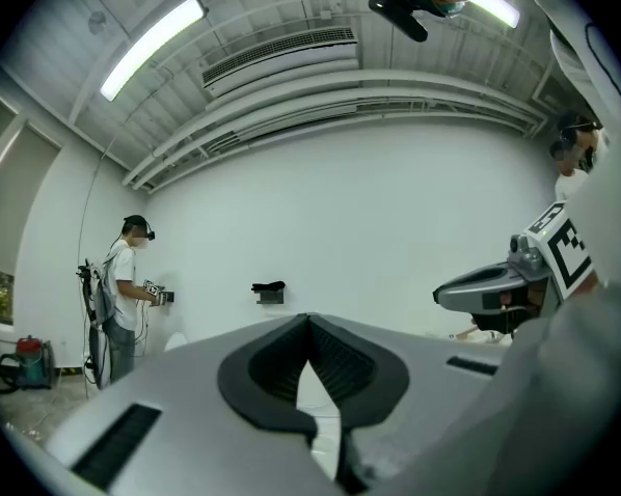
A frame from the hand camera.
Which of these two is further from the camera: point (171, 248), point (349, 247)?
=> Point (171, 248) is deeper.
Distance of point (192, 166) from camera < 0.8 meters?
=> no
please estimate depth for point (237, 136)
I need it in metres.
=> Point (237, 136) sits about 1.40 meters away.
